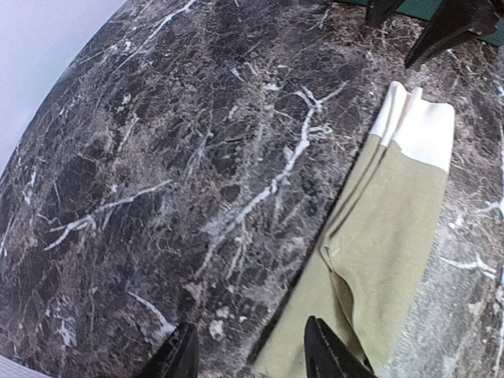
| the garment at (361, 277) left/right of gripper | right |
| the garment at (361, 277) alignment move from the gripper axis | 8 cm to the right, 5 cm down |
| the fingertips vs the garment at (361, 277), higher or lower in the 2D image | lower |
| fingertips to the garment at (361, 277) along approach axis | 8 cm |
